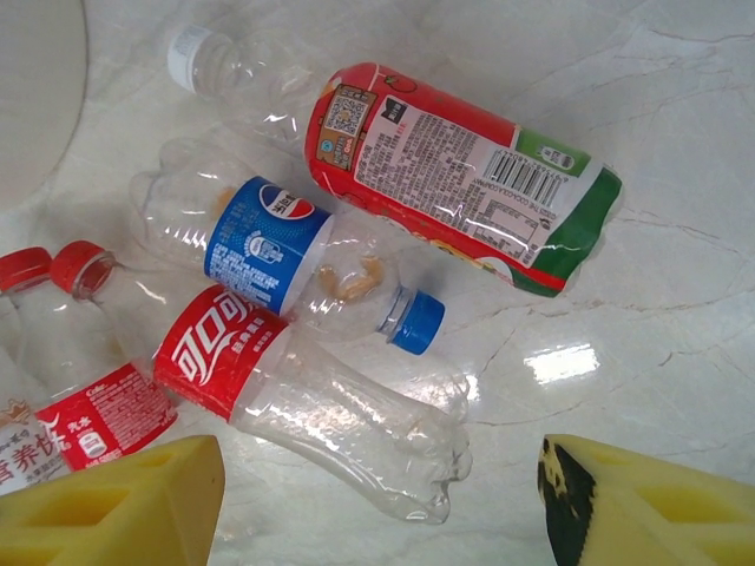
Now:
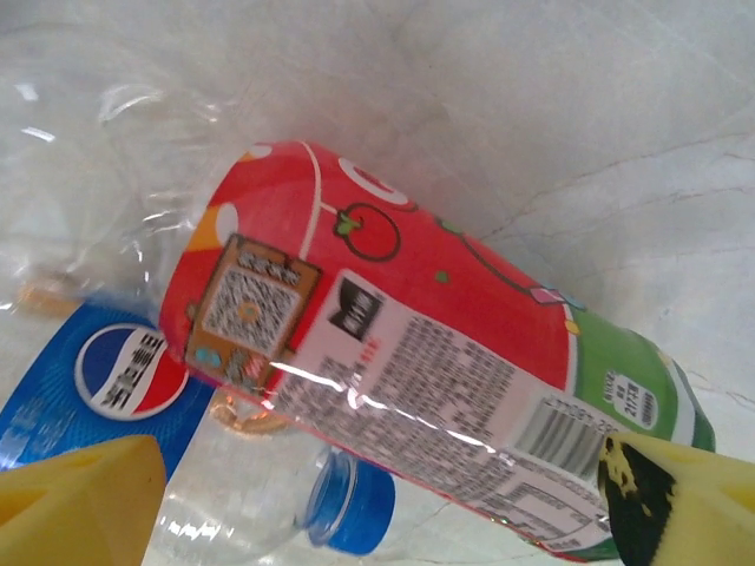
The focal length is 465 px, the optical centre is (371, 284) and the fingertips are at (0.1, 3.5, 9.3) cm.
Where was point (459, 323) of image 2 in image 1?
[447, 116]
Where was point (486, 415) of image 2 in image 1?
[464, 158]
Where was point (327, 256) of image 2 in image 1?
[380, 89]
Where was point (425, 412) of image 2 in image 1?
[431, 158]
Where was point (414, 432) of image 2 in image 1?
[427, 172]
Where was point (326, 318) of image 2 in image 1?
[380, 114]
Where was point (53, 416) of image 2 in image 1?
[249, 213]
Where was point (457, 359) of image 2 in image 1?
[445, 130]
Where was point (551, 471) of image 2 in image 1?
[506, 190]
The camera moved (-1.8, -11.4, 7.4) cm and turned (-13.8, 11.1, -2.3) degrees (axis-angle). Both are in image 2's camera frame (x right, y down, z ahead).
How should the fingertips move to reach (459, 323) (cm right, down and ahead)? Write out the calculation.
Match in image 1: (447, 116)
Lens distortion: small
Without the rotation = (447, 116) rotated by (13.8, -11.1, 2.3) degrees = (369, -20)
Shift in y = -20 - 323 = -343 px
Pixels from centre = -20 - 284 = -304 px
Depth = (focal length · move down - pixels from centre · move ahead) / shift = (465 · (-11.4) - (-304) · 7.4) / (-343) = (-5301 - (-2249.6)) / (-343) = -3051.4 / (-343) = 8.9 cm
Right of the camera = (x - centre x) · depth / focal length = (459 - 371) · 8.9 / 465 = 1.7 cm
Down from the camera = (y - centre y) · depth / focal length = (323 - 284) · 8.9 / 465 = 0.7 cm
Offset = (right, down, depth) - fingertips = (1.7, 0.7, 8.9) - (0.1, 3.5, 9.3) = (1.6, -2.8, -0.4) cm
Between the fingers? no
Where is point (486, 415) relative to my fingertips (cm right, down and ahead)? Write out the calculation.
Match in image 1: (464, 158)
Lens distortion: small
Without the rotation = (464, 158) rotated by (13.8, -11.1, 2.3) degrees = (385, 33)
Shift in y = 33 - 415 = -382 px
Pixels from centre = 33 - 284 = -251 px
Depth = (focal length · move down - pixels from centre · move ahead) / shift = (465 · (-11.4) - (-251) · 7.4) / (-382) = (-5301 - (-1857.4)) / (-382) = -3443.6 / (-382) = 9.0 cm
Right of the camera = (x - centre x) · depth / focal length = (486 - 371) · 9.0 / 465 = 2.2 cm
Down from the camera = (y - centre y) · depth / focal length = (415 - 284) · 9.0 / 465 = 2.5 cm
Offset = (right, down, depth) - fingertips = (2.2, 2.5, 9.0) - (0.1, 3.5, 9.3) = (2.1, -1.0, -0.3) cm
Between the fingers? maybe
